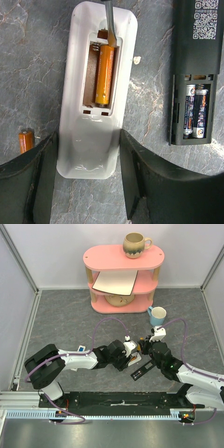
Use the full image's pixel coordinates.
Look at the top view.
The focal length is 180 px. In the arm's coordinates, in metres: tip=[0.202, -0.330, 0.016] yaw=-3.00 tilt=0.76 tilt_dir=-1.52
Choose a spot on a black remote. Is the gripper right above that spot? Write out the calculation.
Black remote: pixel (201, 46)
Spot straight below the gripper: (89, 136)
Offset right in the picture ≈ 0.088 m
Offset up in the picture ≈ 0.071 m
Picture right, in the arm's axes = (cos(yaw), sin(yaw)) = (cos(-3.00), sin(-3.00)) = (-0.990, -0.141)
Picture up, in the arm's axes = (-sin(yaw), cos(yaw)) = (0.141, -0.990)
Move = offset right × picture right + offset up × picture up = 0.088 × (-0.990, -0.141) + 0.071 × (0.141, -0.990) = (-0.077, -0.083) m
Target = tip + move = (0.202, -0.330) + (-0.077, -0.083) = (0.125, -0.413) m
Distance to move = √((-0.077)² + (-0.083)²) = 0.113 m
Lined up (within 0.02 m)? 0.113 ≥ 0.02, so no
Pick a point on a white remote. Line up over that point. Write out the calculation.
White remote: pixel (74, 93)
Spot straight below the gripper: (89, 136)
Offset right in the picture ≈ -0.011 m
Offset up in the picture ≈ 0.035 m
Picture right, in the arm's axes = (cos(yaw), sin(yaw)) = (cos(-3.00), sin(-3.00)) = (-0.990, -0.141)
Picture up, in the arm's axes = (-sin(yaw), cos(yaw)) = (0.141, -0.990)
Move = offset right × picture right + offset up × picture up = -0.011 × (-0.990, -0.141) + 0.035 × (0.141, -0.990) = (0.016, -0.033) m
Target = tip + move = (0.202, -0.330) + (0.016, -0.033) = (0.218, -0.363) m
Distance to move = √(0.016² + (-0.033)²) = 0.037 m
Lined up before moving (within 0.02 m)? 0.037 ≥ 0.02, so no
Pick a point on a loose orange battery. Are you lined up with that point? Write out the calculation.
Loose orange battery: pixel (25, 141)
Spot straight below the gripper: (89, 136)
Offset right in the picture ≈ -0.051 m
Offset up in the picture ≈ -0.003 m
Picture right, in the arm's axes = (cos(yaw), sin(yaw)) = (cos(-3.00), sin(-3.00)) = (-0.990, -0.141)
Picture up, in the arm's axes = (-sin(yaw), cos(yaw)) = (0.141, -0.990)
Move = offset right × picture right + offset up × picture up = -0.051 × (-0.990, -0.141) + (-0.003) × (0.141, -0.990) = (0.050, 0.010) m
Target = tip + move = (0.202, -0.330) + (0.050, 0.010) = (0.252, -0.320) m
Distance to move = √(0.050² + 0.010²) = 0.051 m
Lined up (within 0.02 m)? 0.051 ≥ 0.02, so no
